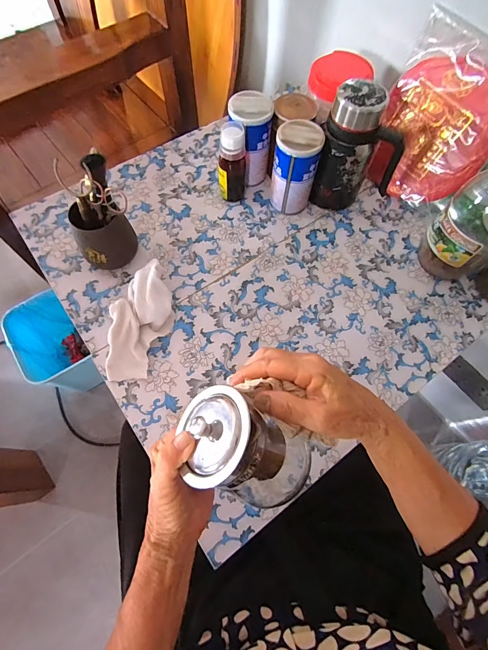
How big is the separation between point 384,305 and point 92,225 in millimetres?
421

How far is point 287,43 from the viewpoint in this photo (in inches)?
25.79

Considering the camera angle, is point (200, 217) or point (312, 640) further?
point (200, 217)

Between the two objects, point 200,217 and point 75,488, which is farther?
point 75,488

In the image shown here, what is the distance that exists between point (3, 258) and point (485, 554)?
4.366 feet

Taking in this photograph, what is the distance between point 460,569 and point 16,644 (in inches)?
38.75

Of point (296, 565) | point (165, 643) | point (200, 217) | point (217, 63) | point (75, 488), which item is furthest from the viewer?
point (75, 488)

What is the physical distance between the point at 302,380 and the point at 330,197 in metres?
0.37

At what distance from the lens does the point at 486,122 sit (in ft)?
1.43

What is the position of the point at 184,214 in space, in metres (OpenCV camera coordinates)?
(-0.098, -0.183, 0.546)

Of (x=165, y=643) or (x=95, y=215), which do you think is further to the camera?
(x=95, y=215)

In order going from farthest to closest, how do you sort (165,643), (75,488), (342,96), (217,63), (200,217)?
(75,488)
(217,63)
(200,217)
(342,96)
(165,643)

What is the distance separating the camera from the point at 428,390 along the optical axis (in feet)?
3.06

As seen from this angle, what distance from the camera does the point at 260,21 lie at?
0.67m

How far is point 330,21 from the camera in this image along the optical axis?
564mm

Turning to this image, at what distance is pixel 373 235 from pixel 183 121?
1.707 feet

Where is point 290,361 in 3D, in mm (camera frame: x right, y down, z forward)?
(39, 30, 272)

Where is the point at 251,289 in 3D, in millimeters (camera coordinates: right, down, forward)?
(12, -53, 492)

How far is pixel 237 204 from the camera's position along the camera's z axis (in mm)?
556

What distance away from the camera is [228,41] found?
702 mm

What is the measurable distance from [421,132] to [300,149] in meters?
0.20

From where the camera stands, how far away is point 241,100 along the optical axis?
0.47 m

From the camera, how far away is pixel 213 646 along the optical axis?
31.0 cm
